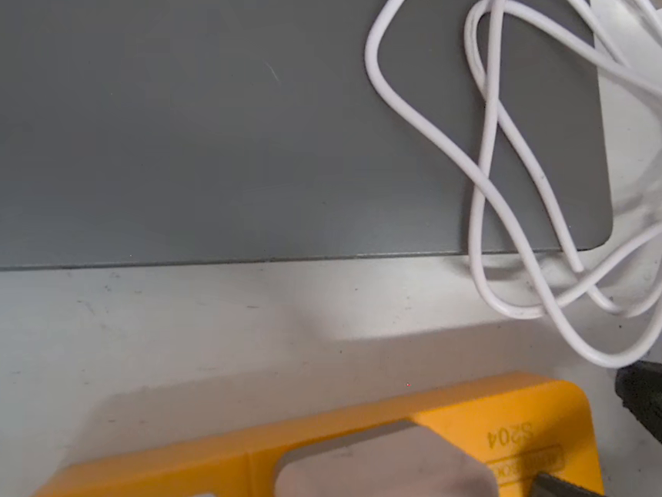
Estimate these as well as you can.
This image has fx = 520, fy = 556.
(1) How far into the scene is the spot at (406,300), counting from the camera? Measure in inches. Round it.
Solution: Estimated at 7 in.
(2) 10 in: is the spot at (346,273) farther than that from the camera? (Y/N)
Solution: N
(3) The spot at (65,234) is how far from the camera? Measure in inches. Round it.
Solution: Looks like 6 in.
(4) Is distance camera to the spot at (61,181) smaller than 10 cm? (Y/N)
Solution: N
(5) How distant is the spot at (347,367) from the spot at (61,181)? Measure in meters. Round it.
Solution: Around 0.10 m, point to point.
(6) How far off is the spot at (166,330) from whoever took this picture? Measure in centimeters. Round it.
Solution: Somewhere near 17 cm.
